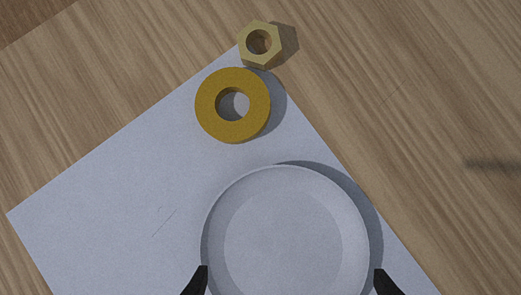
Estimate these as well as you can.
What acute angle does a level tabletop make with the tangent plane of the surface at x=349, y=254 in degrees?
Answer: Roughly 27°.
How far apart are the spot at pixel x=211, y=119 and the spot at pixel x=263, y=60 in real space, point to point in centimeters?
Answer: Roughly 7.1 cm.
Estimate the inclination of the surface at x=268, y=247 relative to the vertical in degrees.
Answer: Roughly 90°.
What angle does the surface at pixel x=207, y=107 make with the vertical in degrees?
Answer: Roughly 90°.
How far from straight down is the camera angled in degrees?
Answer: Roughly 8°.
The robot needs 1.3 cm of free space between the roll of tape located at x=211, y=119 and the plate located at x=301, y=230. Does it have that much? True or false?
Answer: True.
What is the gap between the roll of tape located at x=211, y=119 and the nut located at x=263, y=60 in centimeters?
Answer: Roughly 0.8 cm.
